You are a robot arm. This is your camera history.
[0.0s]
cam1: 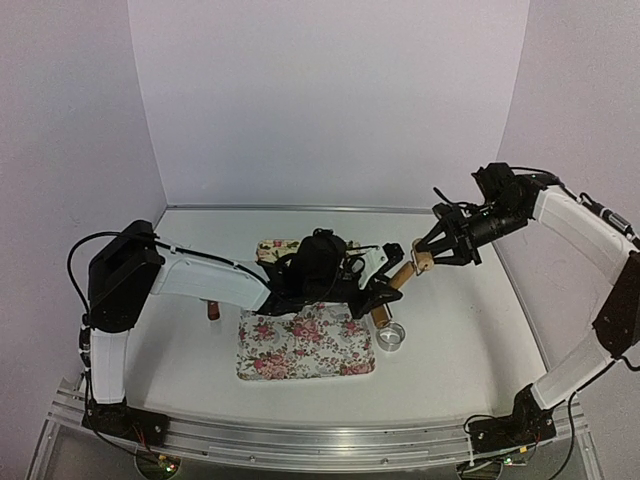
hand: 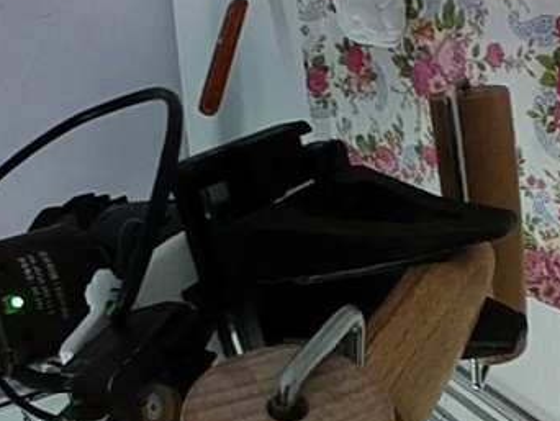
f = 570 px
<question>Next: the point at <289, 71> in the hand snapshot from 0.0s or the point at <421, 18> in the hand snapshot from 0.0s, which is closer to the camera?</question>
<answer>The point at <421, 18> in the hand snapshot from 0.0s.</answer>
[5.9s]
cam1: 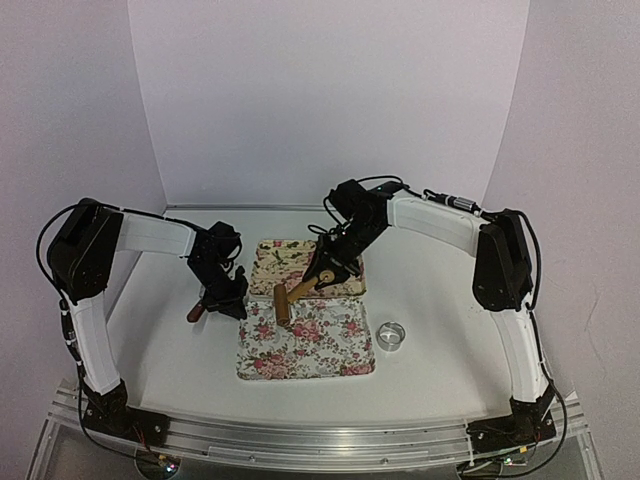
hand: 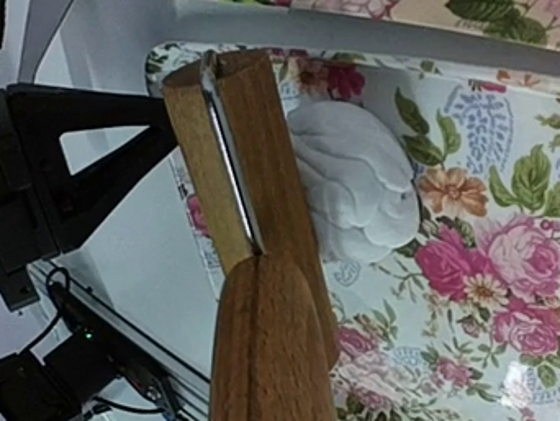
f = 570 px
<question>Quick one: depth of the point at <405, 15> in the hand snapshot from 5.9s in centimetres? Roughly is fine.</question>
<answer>Approx. 14 centimeters.</answer>
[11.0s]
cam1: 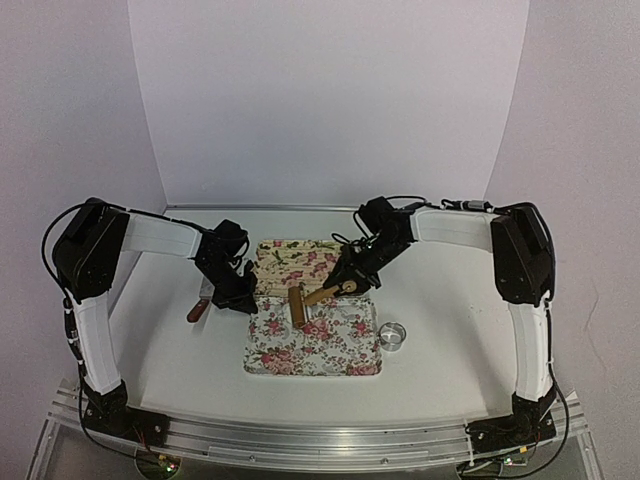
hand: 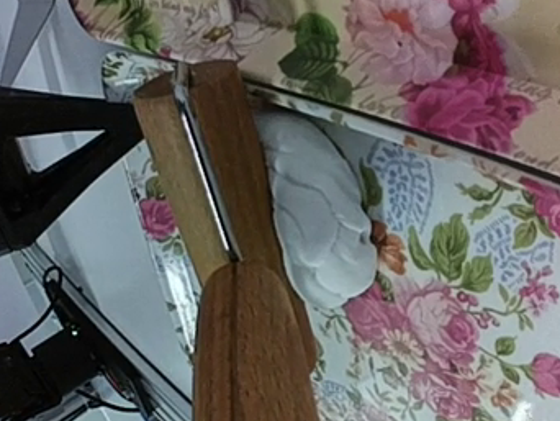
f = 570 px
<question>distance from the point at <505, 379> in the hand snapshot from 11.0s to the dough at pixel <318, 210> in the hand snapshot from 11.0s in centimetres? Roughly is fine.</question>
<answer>Approx. 7 centimeters.</answer>
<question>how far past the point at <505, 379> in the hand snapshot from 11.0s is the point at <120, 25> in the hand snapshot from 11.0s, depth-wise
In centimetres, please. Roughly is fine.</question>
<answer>Approx. 7 centimeters.</answer>
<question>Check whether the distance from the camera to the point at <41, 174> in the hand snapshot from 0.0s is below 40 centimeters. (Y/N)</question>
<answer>N.</answer>
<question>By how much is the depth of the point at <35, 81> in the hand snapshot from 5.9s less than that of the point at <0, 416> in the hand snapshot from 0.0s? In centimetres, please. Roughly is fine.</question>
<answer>53 centimeters.</answer>
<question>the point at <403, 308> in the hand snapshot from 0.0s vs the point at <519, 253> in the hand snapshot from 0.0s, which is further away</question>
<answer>The point at <519, 253> in the hand snapshot from 0.0s.</answer>
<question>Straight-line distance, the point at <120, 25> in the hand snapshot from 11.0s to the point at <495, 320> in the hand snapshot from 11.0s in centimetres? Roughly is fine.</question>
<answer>Approx. 18 centimeters.</answer>
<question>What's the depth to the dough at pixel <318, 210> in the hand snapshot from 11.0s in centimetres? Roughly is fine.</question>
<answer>Approx. 16 centimeters.</answer>
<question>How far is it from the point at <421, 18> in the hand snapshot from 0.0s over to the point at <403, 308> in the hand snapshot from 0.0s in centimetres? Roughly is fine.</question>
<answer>Approx. 29 centimeters.</answer>
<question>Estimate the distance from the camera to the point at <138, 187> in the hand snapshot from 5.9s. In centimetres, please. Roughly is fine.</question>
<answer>Approx. 34 centimeters.</answer>
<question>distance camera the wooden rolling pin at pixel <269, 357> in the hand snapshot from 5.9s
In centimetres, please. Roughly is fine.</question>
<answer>Approx. 11 centimeters.</answer>
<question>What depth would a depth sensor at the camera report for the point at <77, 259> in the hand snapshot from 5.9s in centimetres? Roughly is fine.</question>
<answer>Approx. 51 centimeters.</answer>
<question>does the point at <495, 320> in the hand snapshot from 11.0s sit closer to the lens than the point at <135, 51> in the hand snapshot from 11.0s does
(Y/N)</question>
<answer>Y.</answer>
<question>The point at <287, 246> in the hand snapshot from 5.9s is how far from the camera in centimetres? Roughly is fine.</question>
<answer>Approx. 15 centimeters.</answer>
